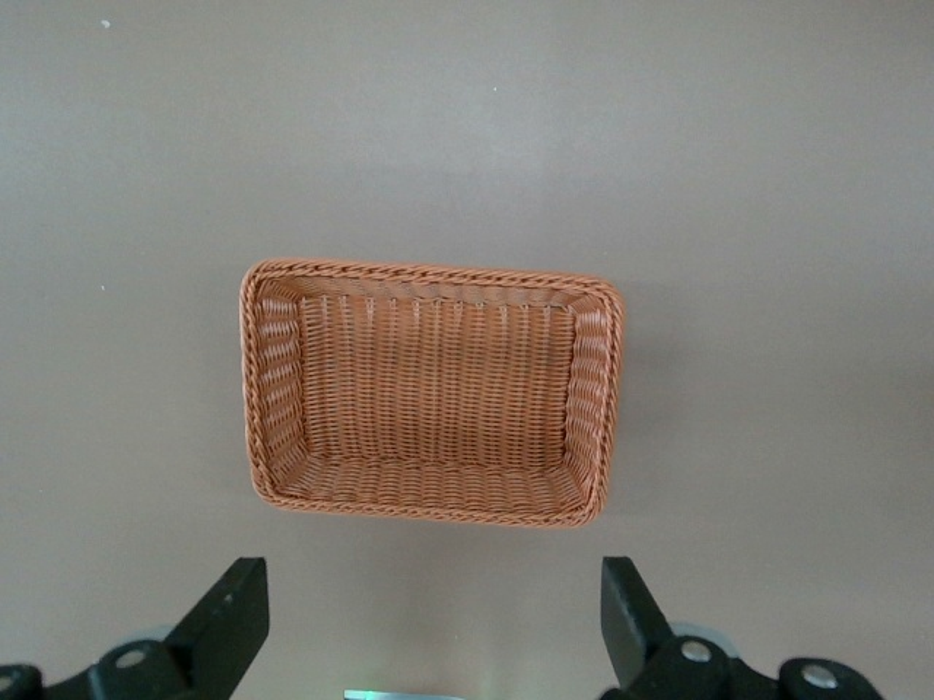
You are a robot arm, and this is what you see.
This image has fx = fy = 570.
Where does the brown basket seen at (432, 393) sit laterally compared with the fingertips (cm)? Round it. I'd say 3 centimeters to the left.
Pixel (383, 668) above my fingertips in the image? No.
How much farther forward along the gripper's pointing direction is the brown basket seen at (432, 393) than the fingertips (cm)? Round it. Estimated 41 centimeters.
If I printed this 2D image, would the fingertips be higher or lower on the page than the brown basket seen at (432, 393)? The fingertips are lower in the 2D image.
